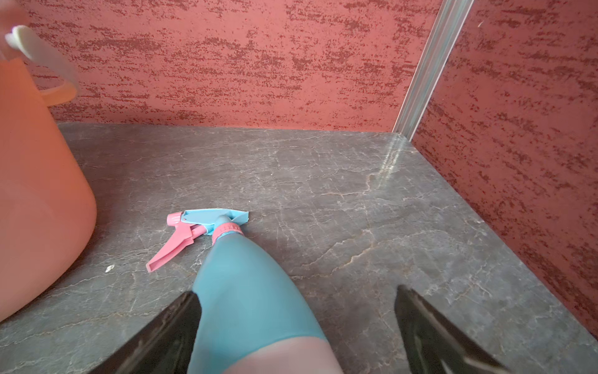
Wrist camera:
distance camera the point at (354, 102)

45.1 centimeters.

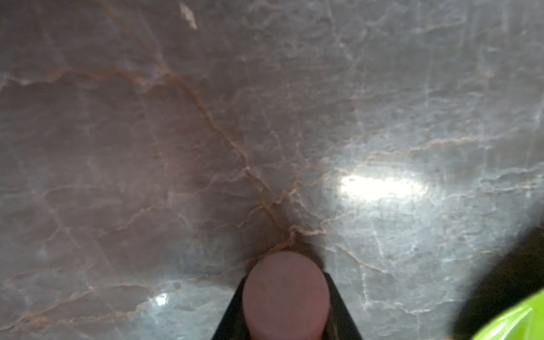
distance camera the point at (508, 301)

10.4 centimeters.

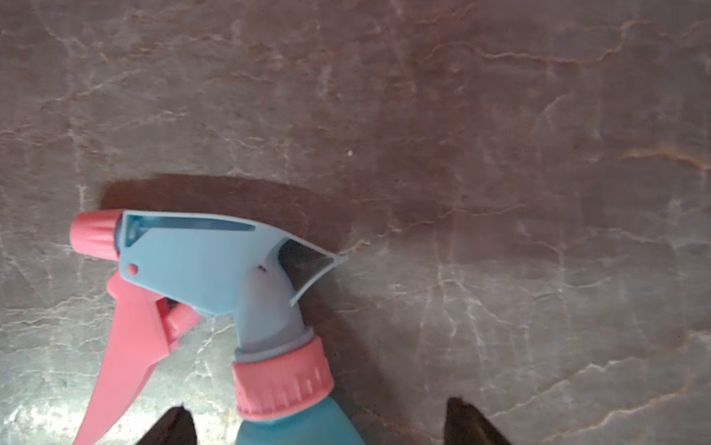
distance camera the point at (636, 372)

15.8 centimeters.

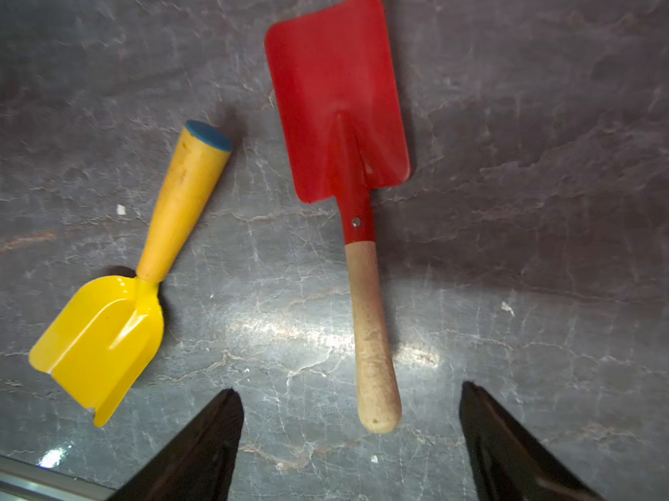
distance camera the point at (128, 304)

20.8 centimeters.

